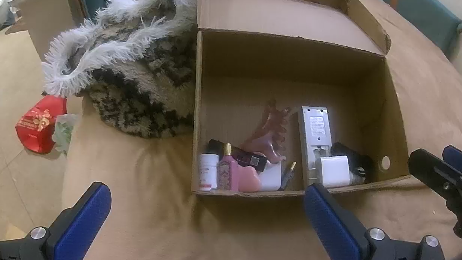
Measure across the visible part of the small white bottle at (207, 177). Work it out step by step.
Actual size ≈ 4.7 cm
Opposite edges: (206, 191), (209, 153)
Size in pixels = √((209 − 206)² + (191 − 153)²) = 38 px
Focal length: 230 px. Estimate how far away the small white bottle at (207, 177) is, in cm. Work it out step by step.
Depth = focal length × actual size / size in pixels = 230 × 4.7 / 38 = 28.4 cm
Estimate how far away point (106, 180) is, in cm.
28.8
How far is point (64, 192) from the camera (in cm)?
27.4
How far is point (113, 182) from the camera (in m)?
0.286
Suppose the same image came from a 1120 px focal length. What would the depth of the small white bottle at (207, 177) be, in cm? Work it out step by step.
Depth = focal length × actual size / size in pixels = 1120 × 4.7 / 38 = 138.5 cm
